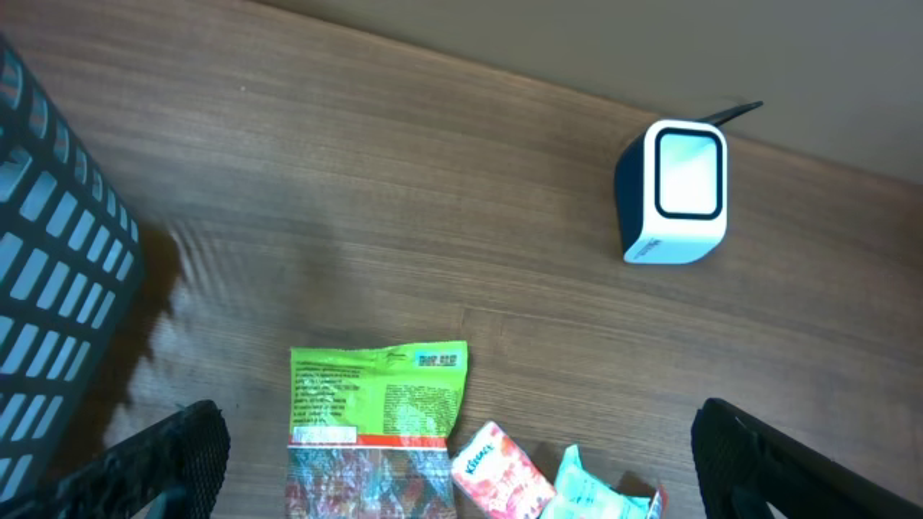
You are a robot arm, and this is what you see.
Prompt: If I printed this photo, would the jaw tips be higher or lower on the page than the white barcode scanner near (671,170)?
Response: Lower.

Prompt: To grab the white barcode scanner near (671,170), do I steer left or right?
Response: Right.

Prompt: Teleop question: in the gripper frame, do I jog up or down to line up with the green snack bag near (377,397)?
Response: Down.

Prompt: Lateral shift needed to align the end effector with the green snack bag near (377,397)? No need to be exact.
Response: Left: 7 centimetres.

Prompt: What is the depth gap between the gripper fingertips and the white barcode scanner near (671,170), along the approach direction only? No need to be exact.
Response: 35 centimetres.

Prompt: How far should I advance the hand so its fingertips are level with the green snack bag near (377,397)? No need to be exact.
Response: 21 centimetres.

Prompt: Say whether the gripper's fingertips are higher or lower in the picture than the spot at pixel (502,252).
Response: Lower.

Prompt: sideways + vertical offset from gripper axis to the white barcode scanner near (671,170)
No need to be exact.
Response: Right: 19 centimetres, down: 4 centimetres.

